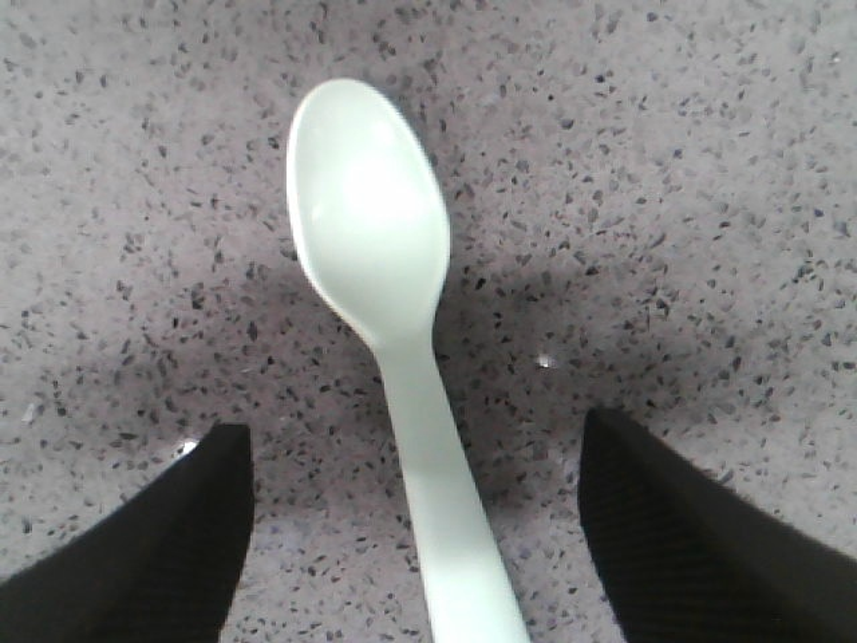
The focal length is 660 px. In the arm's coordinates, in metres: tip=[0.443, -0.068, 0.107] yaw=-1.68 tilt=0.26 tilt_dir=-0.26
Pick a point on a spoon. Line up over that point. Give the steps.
Spoon: at (367, 213)
Spot straight below the gripper: (406, 418)
Error right in the image ~ -0.009 m
Error up in the image ~ 0.045 m
Image right, in the arm's axes = (cos(yaw), sin(yaw)) = (cos(-1.68), sin(-1.68)) = (-0.109, -0.994)
Image up, in the arm's axes = (-sin(yaw), cos(yaw)) = (0.994, -0.109)
Move = error right * image right + error up * image up = -0.009 * (-0.109, -0.994) + 0.045 * (0.994, -0.109) = (0.046, 0.004) m
Goal = tip + move = (0.443, -0.068) + (0.046, 0.004) = (0.489, -0.064) m
Length of the move = sqrt(0.046**2 + 0.004**2) = 0.046 m
Lined up already (within 0.02 m)? 0.046 >= 0.02, so no
